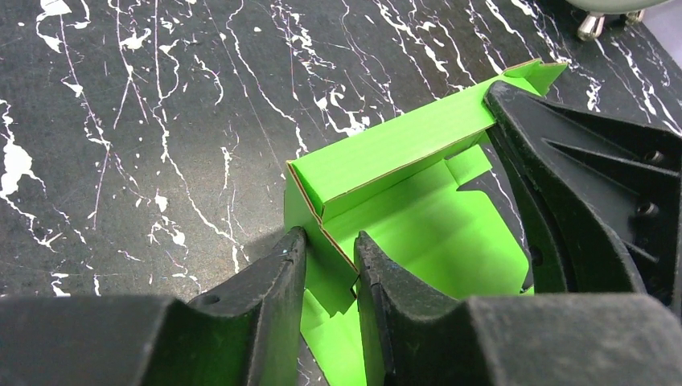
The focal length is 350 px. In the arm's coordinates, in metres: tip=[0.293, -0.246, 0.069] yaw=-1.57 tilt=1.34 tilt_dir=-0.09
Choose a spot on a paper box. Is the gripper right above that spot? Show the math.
Paper box: at (467, 252)
Going straight down, the gripper lands at: (297, 266)
Offset right in the image ≈ 0.108 m
Offset up in the image ≈ 0.015 m
Image right, in the arm's axes = (cos(yaw), sin(yaw)) = (cos(-1.57), sin(-1.57)) = (0.001, -1.000)
Image up, in the arm's axes = (-sin(yaw), cos(yaw)) = (1.000, 0.001)
Move = offset right · image right + offset up · image up = 0.108 · (0.001, -1.000) + 0.015 · (1.000, 0.001) = (0.015, -0.108) m
New position = tip + move = (0.293, -0.246) + (0.015, -0.108) = (0.308, -0.354) m
Distance to move = √(0.015² + (-0.108)²) = 0.109 m
Lined up (within 0.02 m)? 0.109 ≥ 0.02, so no
